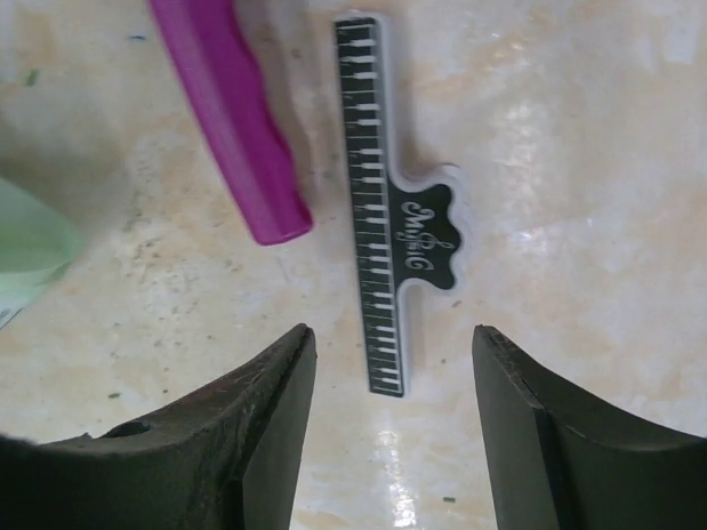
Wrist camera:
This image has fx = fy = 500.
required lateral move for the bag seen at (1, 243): Left.
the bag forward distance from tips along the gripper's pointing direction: 2.4 cm.
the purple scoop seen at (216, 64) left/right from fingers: Left: 5.2 cm.
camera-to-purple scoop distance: 14.3 cm.
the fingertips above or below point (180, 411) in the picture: Above.
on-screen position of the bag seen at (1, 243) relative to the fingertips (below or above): Above.
